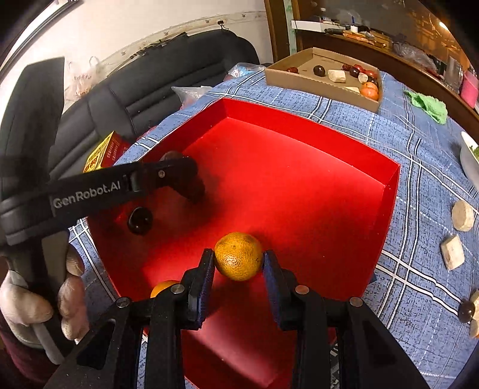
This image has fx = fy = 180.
Operator: To pick up the orange @ x=238, y=253, how wide is it across?
A. 3.0 cm B. 5.4 cm
Robot: A
Operator: Which one is deeper in the image, the dark round fruit @ x=140, y=220 or the orange @ x=238, y=253?
A. the orange B. the dark round fruit
Robot: B
